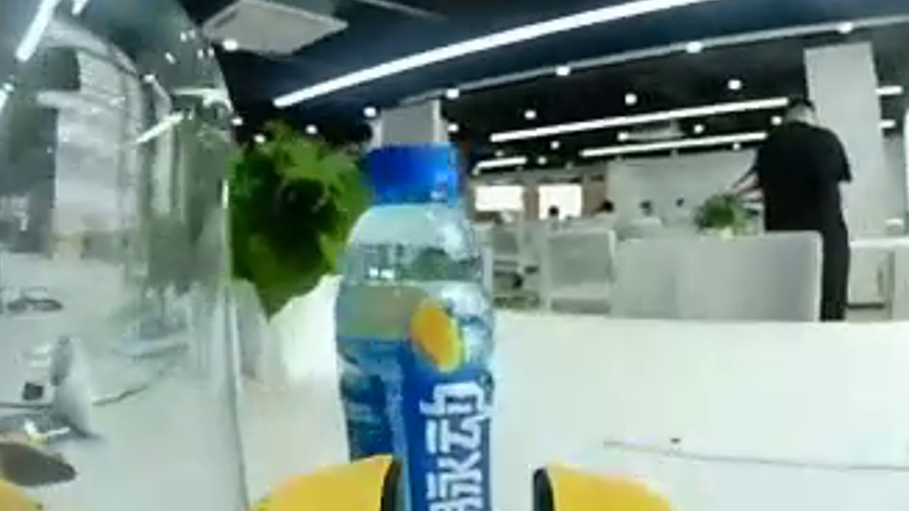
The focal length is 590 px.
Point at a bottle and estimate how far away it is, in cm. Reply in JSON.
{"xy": [412, 304], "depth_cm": 23.0}
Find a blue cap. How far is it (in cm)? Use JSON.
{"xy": [407, 176], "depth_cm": 24.8}
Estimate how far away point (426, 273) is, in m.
0.235
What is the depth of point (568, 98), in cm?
507.9
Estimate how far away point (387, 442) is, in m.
0.228
